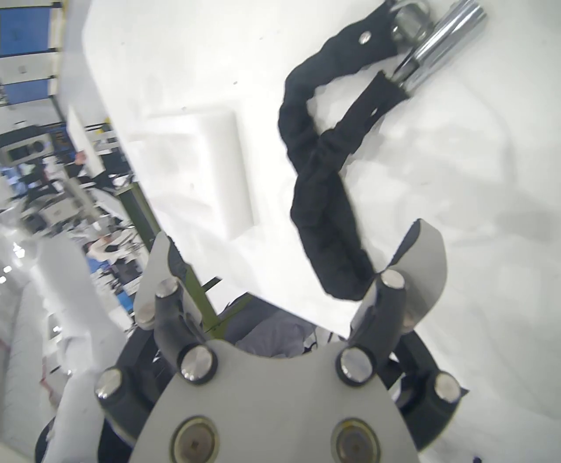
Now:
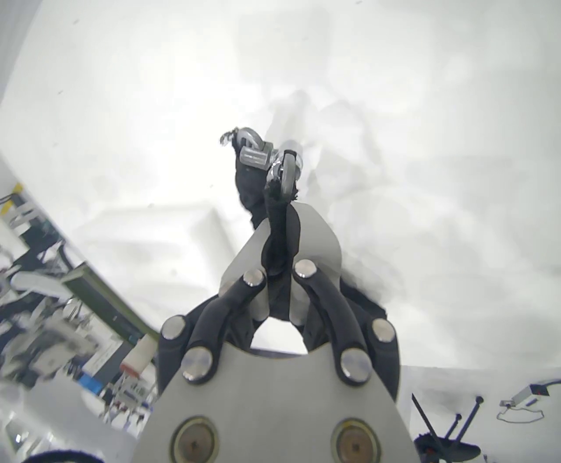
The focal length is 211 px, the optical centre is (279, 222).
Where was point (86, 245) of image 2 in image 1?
[135, 153]
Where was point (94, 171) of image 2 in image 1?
[148, 69]
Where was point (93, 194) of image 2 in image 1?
[144, 97]
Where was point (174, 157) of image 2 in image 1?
[208, 48]
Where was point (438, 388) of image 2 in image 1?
hidden
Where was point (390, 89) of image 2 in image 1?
out of view
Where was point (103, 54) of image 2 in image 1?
out of view
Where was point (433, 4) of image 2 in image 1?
out of view
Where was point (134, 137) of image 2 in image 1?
[180, 26]
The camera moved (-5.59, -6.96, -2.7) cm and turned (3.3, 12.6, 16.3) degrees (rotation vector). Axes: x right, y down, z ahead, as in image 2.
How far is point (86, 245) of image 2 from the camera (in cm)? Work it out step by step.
In image 1: (135, 153)
Lens distortion: too large to triangulate
Depth by eye: about 43.0 cm
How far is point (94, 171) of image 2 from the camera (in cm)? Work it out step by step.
In image 1: (148, 69)
Lens distortion: too large to triangulate
Depth by eye: about 28.5 cm
